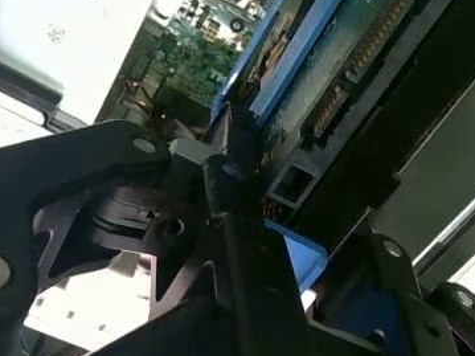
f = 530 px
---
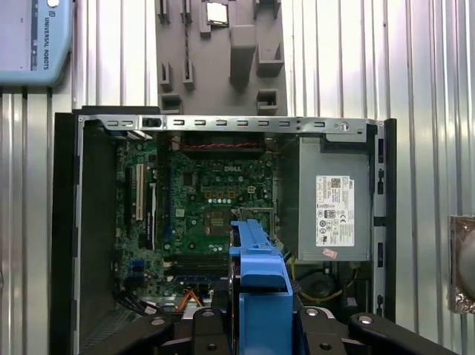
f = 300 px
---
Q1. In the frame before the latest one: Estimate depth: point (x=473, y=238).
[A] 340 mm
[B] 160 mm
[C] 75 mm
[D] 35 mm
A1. [A]

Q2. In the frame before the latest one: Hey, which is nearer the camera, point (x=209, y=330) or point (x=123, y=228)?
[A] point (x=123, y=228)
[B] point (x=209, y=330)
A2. [B]

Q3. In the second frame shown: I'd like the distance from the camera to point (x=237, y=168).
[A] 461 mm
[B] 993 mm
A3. [A]

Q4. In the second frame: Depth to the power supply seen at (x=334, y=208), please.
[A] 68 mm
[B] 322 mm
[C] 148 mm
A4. [B]

